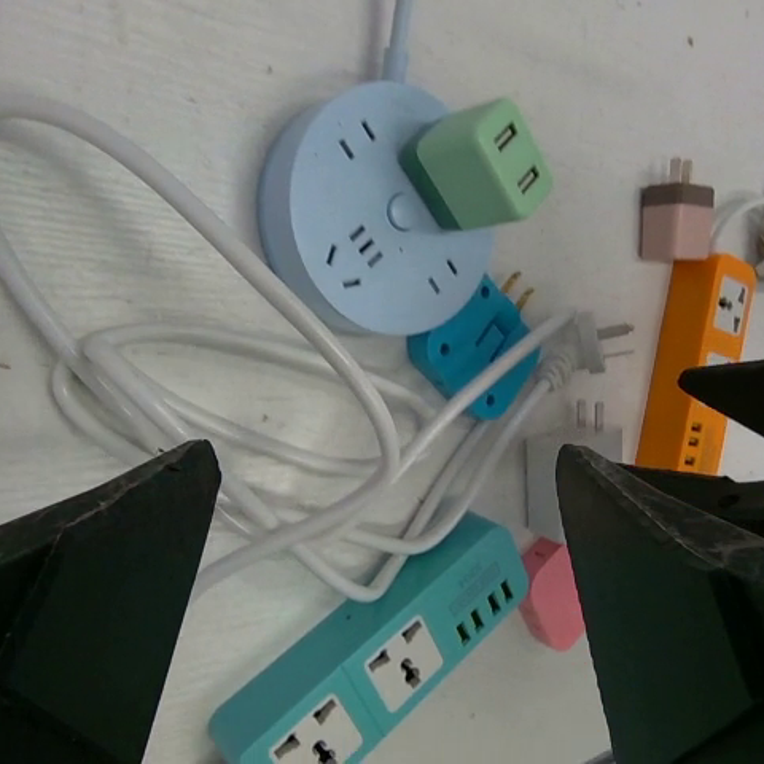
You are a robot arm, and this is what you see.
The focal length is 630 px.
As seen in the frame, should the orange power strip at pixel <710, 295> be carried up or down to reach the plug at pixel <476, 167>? up
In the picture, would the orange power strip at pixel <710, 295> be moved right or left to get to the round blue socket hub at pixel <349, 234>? left
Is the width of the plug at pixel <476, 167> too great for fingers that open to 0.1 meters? no
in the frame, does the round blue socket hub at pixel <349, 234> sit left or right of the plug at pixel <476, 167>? left
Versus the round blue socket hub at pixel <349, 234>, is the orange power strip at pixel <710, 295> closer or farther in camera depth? farther
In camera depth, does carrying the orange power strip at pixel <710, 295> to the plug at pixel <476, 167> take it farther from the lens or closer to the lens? closer
